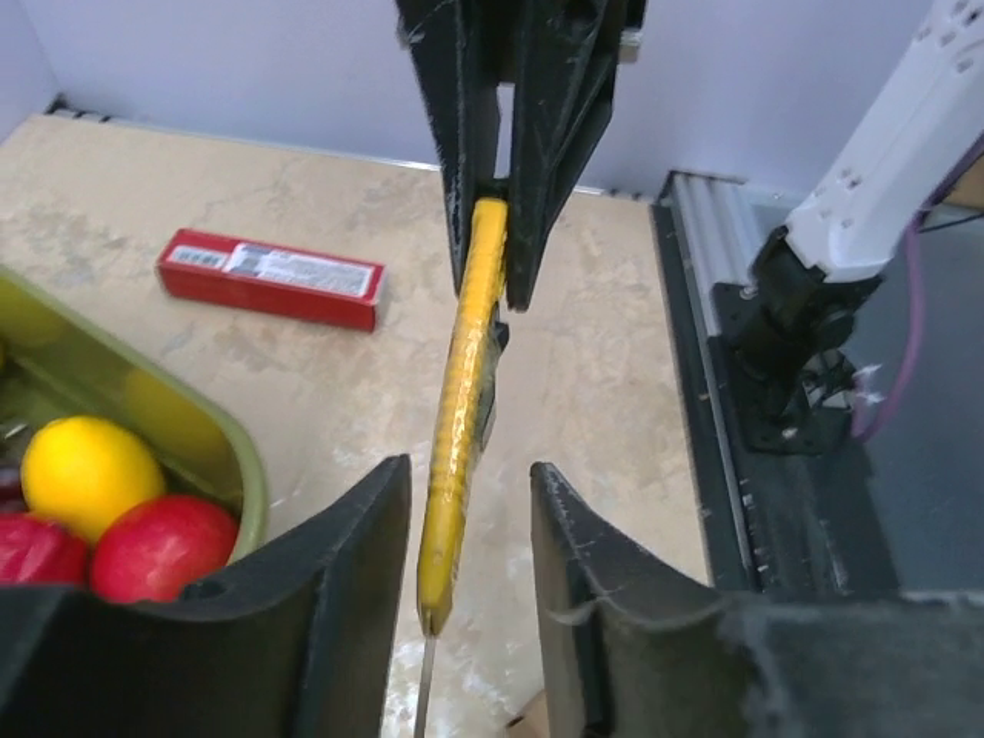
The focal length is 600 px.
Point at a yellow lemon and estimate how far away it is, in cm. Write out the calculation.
Location: (86, 469)
Endpoints: (49, 422), (117, 517)
Size in pixels = √((117 − 49)² + (517 − 422)²) = 117 px
Actual size ≈ 6.8 cm
Distance = focal length × actual size ÷ size in pixels = 600 × 6.8 ÷ 117 = 34.9 cm
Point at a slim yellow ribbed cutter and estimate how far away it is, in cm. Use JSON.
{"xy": [472, 357], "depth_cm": 14.8}
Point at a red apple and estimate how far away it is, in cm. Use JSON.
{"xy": [176, 538], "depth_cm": 31.4}
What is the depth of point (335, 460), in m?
0.462
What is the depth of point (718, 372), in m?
0.565
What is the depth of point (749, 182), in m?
0.754
